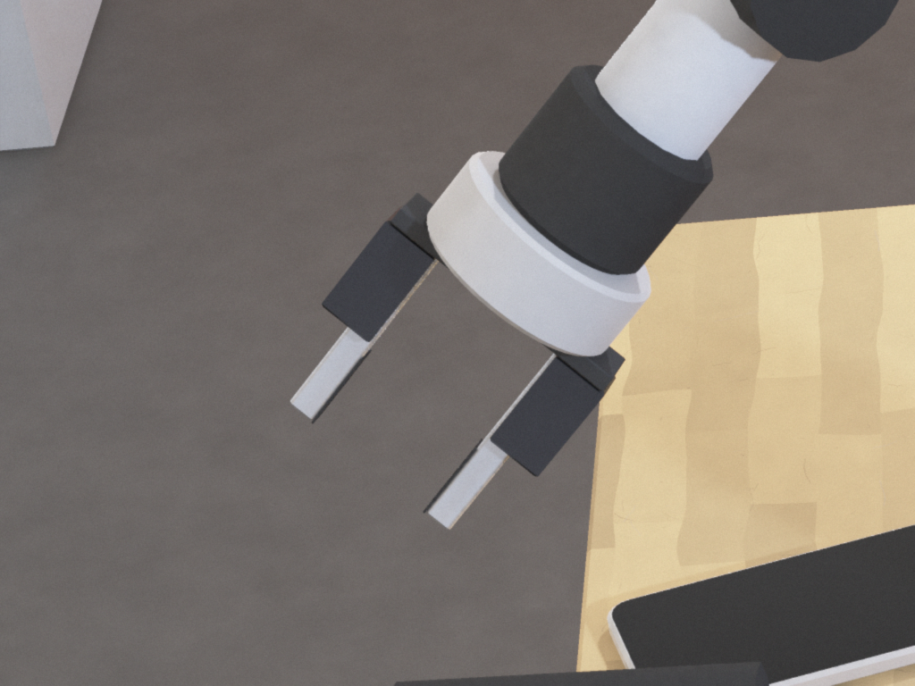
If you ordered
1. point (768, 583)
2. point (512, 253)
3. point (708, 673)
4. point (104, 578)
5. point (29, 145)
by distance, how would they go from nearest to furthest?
point (708, 673) → point (512, 253) → point (768, 583) → point (104, 578) → point (29, 145)

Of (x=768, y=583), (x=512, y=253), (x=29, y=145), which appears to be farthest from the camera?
(x=29, y=145)

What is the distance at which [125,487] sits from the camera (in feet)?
9.51

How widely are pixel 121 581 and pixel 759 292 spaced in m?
1.22

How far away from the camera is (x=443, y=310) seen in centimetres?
304.2

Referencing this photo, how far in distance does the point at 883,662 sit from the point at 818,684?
1.02 inches

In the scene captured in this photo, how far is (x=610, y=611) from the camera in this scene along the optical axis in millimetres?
1472

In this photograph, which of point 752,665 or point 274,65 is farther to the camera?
point 274,65

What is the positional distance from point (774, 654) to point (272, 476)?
4.827ft

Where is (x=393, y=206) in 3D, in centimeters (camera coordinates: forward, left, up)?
(318.8, 5.4, 11.5)

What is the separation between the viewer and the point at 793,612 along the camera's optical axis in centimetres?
145.3

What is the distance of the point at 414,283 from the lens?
3.934 feet

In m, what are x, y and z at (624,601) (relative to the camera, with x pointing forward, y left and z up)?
(1.474, -0.065, -0.101)

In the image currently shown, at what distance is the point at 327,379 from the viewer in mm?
1219

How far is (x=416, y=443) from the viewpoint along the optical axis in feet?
9.48

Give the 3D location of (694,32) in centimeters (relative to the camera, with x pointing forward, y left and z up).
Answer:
(114.9, -7.2, 9.4)

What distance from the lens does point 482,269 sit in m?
1.17

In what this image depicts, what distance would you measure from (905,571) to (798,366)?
0.541 ft

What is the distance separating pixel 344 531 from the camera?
2808mm

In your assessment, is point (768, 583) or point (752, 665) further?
point (768, 583)

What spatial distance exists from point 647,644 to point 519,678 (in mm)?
521

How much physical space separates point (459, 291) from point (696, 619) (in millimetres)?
1613

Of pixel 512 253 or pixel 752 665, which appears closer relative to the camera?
pixel 752 665
